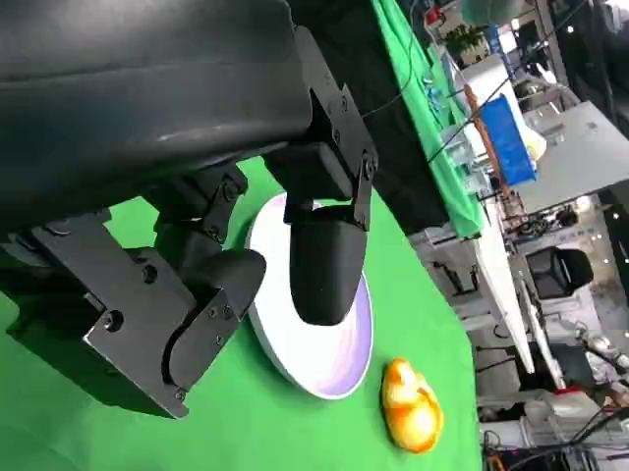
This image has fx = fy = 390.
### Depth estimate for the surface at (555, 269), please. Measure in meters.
3.120 meters.

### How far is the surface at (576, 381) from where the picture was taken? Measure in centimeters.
246.0 centimeters.

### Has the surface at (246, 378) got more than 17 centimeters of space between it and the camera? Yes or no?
Yes.

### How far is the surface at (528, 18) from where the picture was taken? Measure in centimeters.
358.8 centimeters.

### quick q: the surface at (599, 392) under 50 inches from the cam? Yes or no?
No.

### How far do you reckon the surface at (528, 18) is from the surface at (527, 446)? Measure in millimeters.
3643 millimeters.

